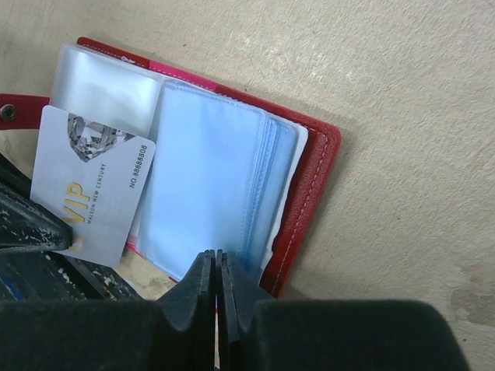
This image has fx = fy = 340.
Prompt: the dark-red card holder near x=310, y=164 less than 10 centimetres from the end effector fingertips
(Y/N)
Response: Y

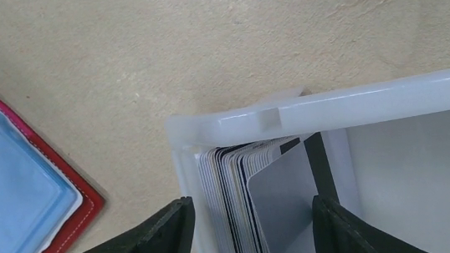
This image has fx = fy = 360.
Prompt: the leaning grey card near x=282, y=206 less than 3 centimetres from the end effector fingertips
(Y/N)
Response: Y

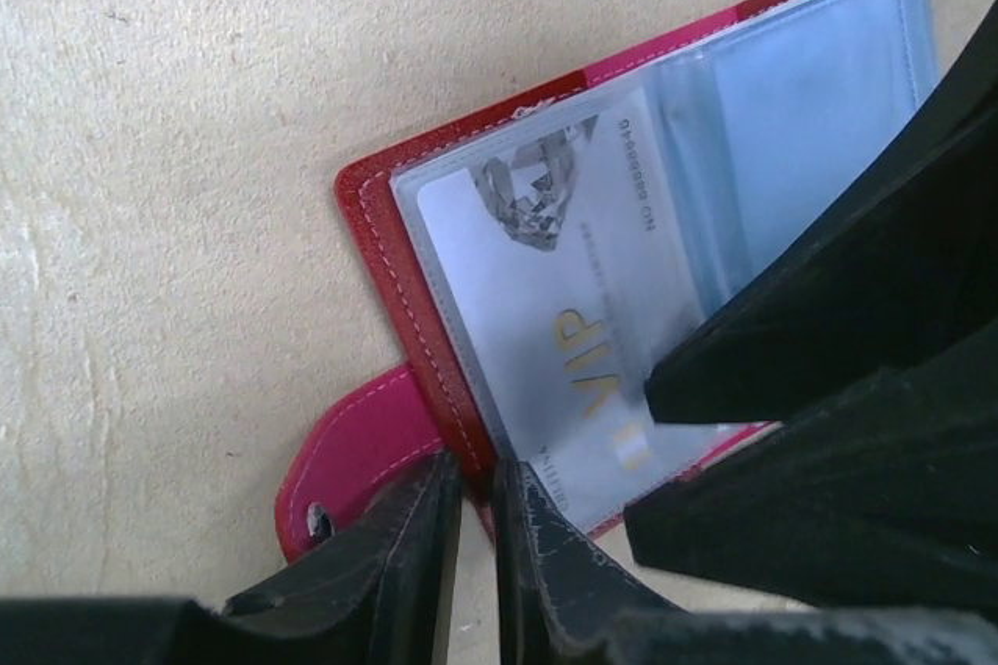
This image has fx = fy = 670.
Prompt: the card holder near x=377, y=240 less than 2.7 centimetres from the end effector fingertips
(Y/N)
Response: N

